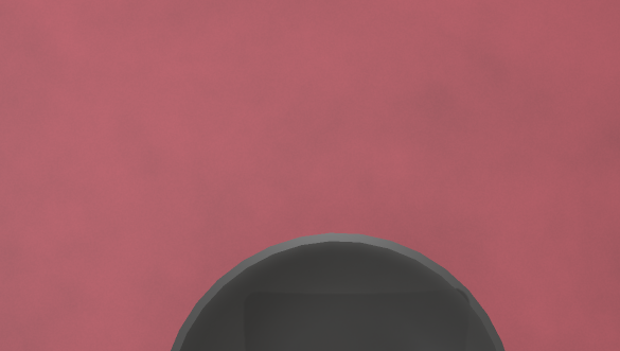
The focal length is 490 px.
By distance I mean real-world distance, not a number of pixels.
Q1. Between the point at <584, 199> and the point at <147, 280>, how far is it?
A1. 19.5 cm

Q2. Between the point at <618, 64> and the point at <395, 216>, how far is it?
A2. 12.1 cm

Q3. Depth of the point at <303, 320> from the viewer?
A3. 20.6 cm

Q4. What's the range from the camera to the point at <395, 216>?
A4. 21.2 cm

Q5. How far is the point at <147, 280> from where the picture was taken?
A5. 21.6 cm

Q6. What distance separates the point at <22, 178> from the point at <303, 320>?
A6. 13.7 cm

